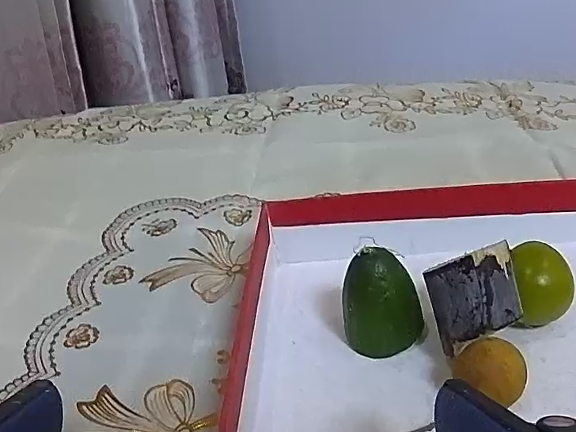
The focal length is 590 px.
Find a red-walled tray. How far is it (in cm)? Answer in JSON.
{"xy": [507, 194], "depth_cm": 28.2}
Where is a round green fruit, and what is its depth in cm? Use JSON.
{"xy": [543, 282], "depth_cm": 21.9}
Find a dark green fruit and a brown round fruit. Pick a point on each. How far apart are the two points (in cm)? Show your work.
Dark green fruit: at (380, 303), depth ≈ 22.4 cm
Brown round fruit: at (492, 367), depth ≈ 18.9 cm
Difference across the image ≈ 3.8 cm
Depth difference = 22.4 − 18.9 = 3.5 cm
Distance = √(difference across the image² + depth difference²) = √(3.8² + 3.5²) = 5.2 cm
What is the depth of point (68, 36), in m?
0.816
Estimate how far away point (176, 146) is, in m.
0.474
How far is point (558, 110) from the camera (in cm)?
46.2
